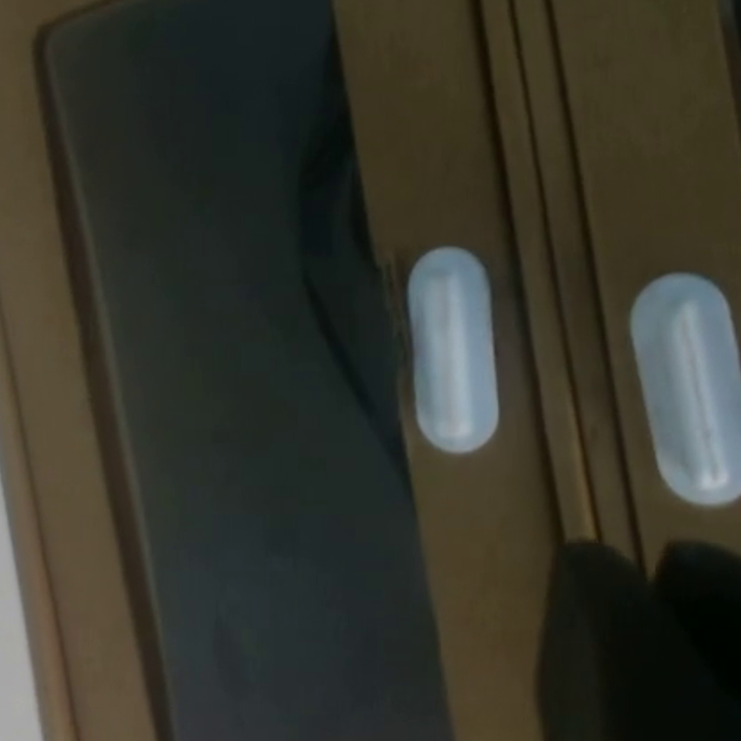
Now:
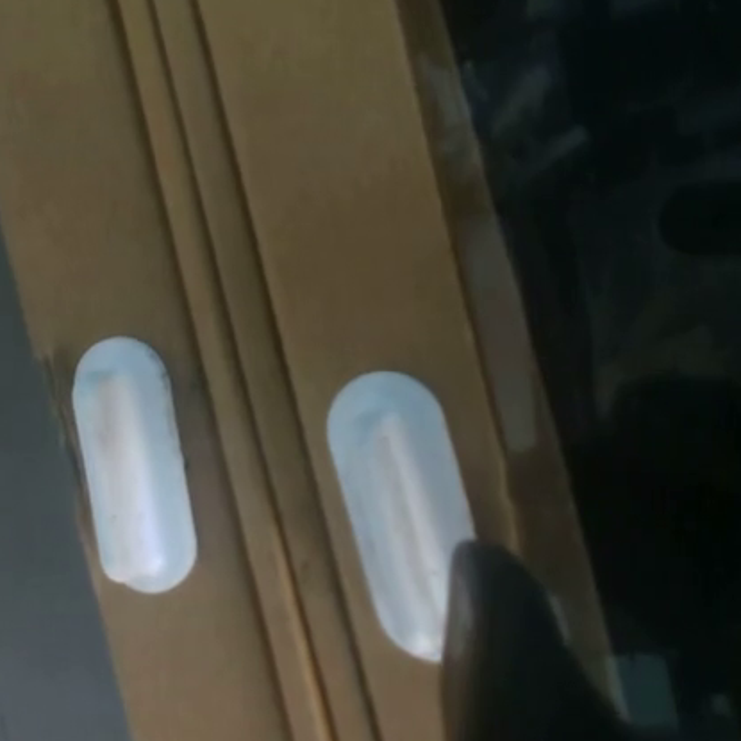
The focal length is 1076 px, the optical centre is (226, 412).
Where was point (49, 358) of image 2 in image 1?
[390, 262]
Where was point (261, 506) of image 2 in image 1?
[560, 383]
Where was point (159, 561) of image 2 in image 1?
[466, 426]
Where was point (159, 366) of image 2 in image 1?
[482, 272]
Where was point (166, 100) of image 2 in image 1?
[512, 62]
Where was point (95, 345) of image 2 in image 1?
[430, 252]
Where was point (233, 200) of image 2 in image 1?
[562, 140]
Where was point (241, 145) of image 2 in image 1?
[574, 97]
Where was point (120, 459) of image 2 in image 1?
[446, 342]
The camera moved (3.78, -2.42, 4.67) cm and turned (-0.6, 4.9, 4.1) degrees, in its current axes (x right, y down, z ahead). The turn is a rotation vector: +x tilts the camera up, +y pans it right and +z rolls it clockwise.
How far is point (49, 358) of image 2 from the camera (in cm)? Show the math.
In image 1: (390, 262)
Lens distortion: small
With the camera's turn undone = (390, 262) rotated by (0.6, -4.9, -4.1) degrees = (286, 244)
Disparity in x = 286 - 49 = 237 px
Pixels from centre = 286 - 226 = 60 px
Depth = (focal length * move right - pixels from centre * move ahead) / disparity = (1076 * 3.78 - 60 * 4.67) / 237 = (4067.28 - 280.2) / 237 = 3787.08 / 237 = 16.0 cm
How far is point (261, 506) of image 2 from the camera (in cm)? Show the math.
In image 1: (560, 383)
Lens distortion: small
With the camera's turn undone = (560, 383) rotated by (0.6, -4.9, -4.1) degrees = (458, 352)
Disparity in x = 458 - 261 = 197 px
Pixels from centre = 458 - 226 = 232 px
Depth = (focal length * move right - pixels from centre * move ahead) / disparity = (1076 * 3.78 - 232 * 4.67) / 197 = (4067.28 - 1083.44) / 197 = 2983.84 / 197 = 15.1 cm
